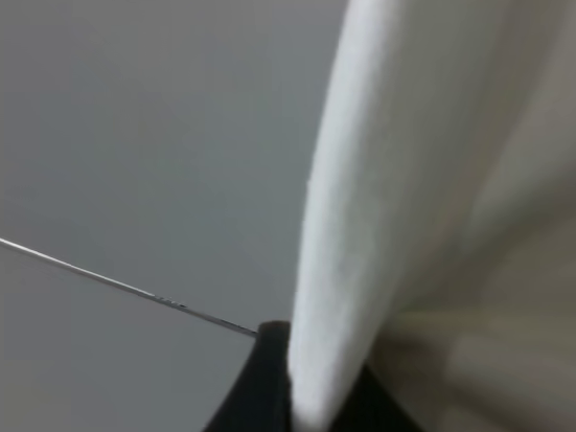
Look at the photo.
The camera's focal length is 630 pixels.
camera to point <117, 29> distance pls
Use inches.
15.8 in
Which of these two is further from the camera: point <10, 390>, point <158, 26>?
point <10, 390>
What's the camera depth reading for point <281, 189> (inches)?
17.3 in
So how far away from us is point <104, 388> in this picture (inches)?
19.0 in
Which is nearer to us in this shot, point <88, 354> or point <206, 93>?
point <206, 93>
So how far is point <206, 93> from point <117, 29> (inches)?
2.7 in
Measure point <158, 26> to point <104, 388>, straight line. Use inches.
10.6 in
